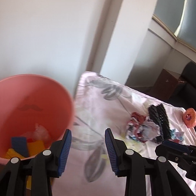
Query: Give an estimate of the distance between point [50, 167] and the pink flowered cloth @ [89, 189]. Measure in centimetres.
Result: 11.0 cm
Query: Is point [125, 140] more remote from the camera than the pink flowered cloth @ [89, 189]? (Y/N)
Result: Y
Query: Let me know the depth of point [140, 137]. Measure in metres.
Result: 0.223 m
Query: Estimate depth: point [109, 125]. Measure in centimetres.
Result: 24.4 cm
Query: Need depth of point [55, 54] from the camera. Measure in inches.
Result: 22.2 in
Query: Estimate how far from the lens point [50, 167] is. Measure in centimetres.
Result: 6.1 cm
